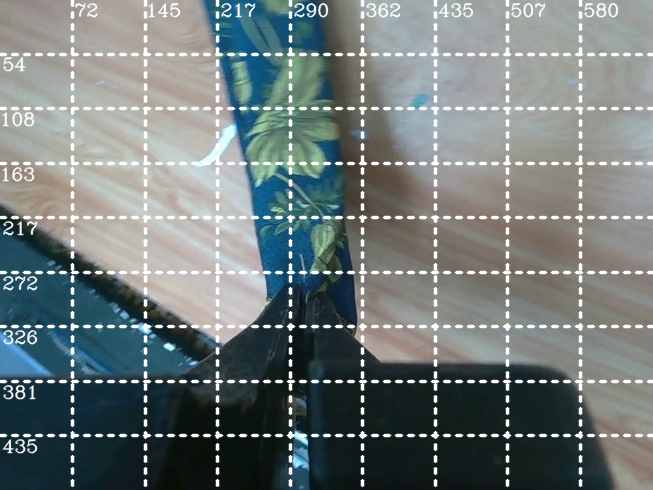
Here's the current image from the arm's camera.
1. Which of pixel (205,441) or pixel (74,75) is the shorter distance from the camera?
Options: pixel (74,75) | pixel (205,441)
pixel (205,441)
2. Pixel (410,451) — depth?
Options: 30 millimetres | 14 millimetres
30 millimetres
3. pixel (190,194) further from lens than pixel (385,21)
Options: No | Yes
Yes
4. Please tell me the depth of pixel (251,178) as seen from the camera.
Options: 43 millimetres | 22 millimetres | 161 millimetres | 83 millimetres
161 millimetres
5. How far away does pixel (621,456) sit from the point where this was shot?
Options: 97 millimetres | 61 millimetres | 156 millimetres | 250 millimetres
156 millimetres
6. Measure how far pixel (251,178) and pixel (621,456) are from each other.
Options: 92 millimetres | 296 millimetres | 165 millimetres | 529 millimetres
165 millimetres
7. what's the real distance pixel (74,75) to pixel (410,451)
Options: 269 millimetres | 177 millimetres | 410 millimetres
269 millimetres
